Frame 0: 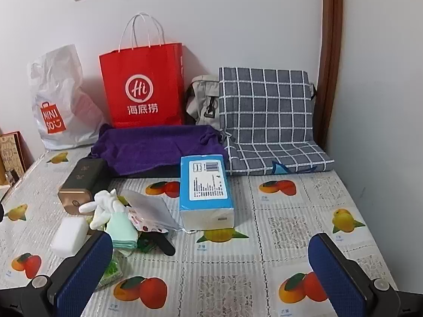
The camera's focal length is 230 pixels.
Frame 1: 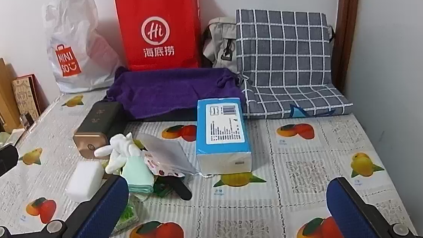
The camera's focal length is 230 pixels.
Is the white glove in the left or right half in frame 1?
left
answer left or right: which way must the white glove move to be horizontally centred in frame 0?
right
